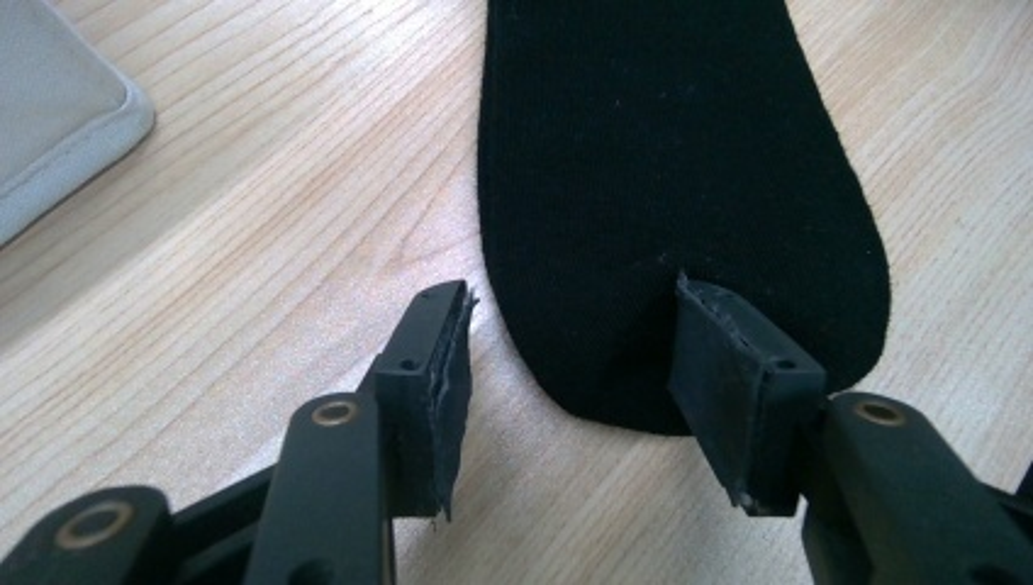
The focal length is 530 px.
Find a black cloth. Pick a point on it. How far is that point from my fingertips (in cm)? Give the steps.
Where the fingertips would meet: at (561, 327), depth ~ 11.4 cm
Black cloth: at (666, 166), depth ~ 11.6 cm
Forward = object depth - fingertip depth = 11.6 - 11.4 = 0.2 cm
Right of the fingertips ~ 2.3 cm
Down from the fingertips ~ -3.5 cm
Straight-line distance = sqrt(forward**2 + right**2 + down**2) = sqrt(0.2**2 + 2.3**2 + (-3.5)**2) = 4.2 cm
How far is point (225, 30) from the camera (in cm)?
14.8
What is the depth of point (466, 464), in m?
0.107
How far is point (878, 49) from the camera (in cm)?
14.9
